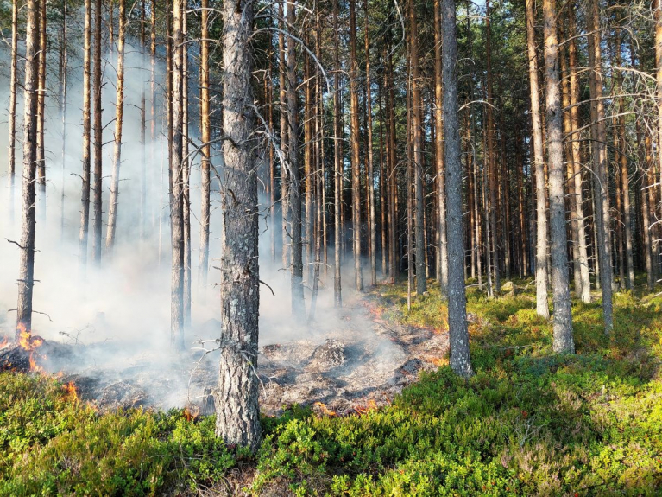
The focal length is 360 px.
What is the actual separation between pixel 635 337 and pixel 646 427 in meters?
5.32

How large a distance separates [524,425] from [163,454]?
5.40 meters

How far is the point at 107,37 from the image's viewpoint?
1959 cm

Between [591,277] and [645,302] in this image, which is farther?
[591,277]

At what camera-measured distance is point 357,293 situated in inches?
806

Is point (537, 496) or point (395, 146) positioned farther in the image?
point (395, 146)

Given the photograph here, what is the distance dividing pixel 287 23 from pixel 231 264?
10.3 ft

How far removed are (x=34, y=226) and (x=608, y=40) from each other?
21466mm

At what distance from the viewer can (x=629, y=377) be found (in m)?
7.36

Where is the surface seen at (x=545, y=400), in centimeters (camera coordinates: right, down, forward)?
(402, 285, 668)

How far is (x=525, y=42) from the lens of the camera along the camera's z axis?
54.9ft

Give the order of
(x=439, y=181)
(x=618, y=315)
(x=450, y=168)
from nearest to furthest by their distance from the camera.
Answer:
1. (x=450, y=168)
2. (x=618, y=315)
3. (x=439, y=181)

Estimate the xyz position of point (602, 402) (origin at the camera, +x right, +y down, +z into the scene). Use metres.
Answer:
(5.14, 2.91, 6.73)

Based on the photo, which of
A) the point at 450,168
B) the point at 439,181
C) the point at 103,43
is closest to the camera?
the point at 450,168

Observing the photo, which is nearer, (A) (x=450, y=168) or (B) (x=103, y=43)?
(A) (x=450, y=168)

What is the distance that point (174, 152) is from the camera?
10.1 meters

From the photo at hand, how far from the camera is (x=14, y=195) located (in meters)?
19.1

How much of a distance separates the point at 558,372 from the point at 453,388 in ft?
8.05

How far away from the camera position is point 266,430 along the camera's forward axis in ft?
17.4

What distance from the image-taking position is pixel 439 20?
49.0ft

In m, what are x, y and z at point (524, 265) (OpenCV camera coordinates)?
(14.87, 1.33, 27.36)

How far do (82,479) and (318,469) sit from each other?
280cm

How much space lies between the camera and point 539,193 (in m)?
11.9
